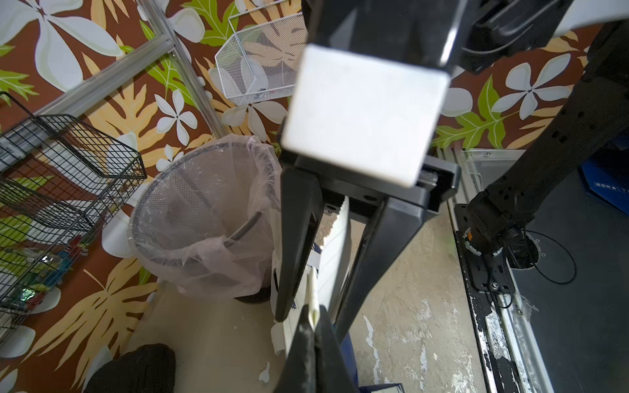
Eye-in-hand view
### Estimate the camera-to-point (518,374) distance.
I'd estimate 36 cm.

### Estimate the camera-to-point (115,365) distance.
I'd estimate 41 cm.

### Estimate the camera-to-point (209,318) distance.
I'd estimate 50 cm.

